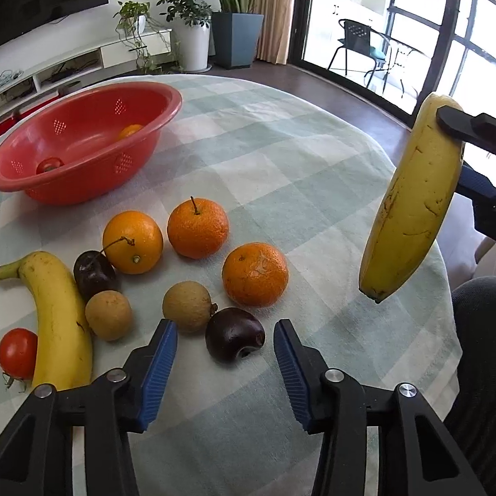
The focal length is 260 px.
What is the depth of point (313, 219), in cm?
19.3
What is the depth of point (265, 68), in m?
1.852
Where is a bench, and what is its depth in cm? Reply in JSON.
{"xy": [315, 169], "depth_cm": 22.6}
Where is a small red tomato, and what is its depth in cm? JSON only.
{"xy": [16, 353], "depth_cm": 10.4}
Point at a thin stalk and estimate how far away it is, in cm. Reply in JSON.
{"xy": [117, 242], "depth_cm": 13.8}
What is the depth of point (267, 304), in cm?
13.9
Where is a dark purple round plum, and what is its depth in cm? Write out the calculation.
Pixel: (235, 334)
Edges: (206, 347), (258, 320)
Apparent size = √((258 - 206)² + (347 - 320)²) = 59 px
Actual size ≈ 3.0 cm
Depth = focal length × actual size / apparent size = 260 × 3.0 / 59 = 13.2 cm
